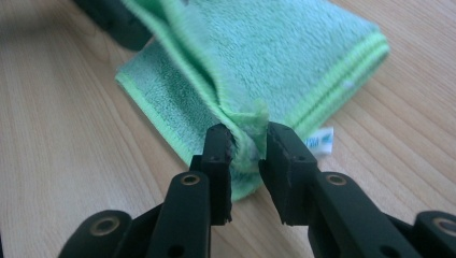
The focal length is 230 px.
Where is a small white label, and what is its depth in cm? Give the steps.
Pixel: (321, 141)
Endpoints: (319, 129), (319, 156)
Size in the image = 156 − 129 = 27 px
Real size ≈ 1.4 cm
Distance from the camera = focal length × real size / size in the image = 230 × 1.4 / 27 = 11.9 cm
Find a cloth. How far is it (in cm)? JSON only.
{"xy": [280, 59], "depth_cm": 13.8}
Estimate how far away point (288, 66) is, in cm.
13.4
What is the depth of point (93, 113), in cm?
16.4
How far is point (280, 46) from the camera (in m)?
0.142
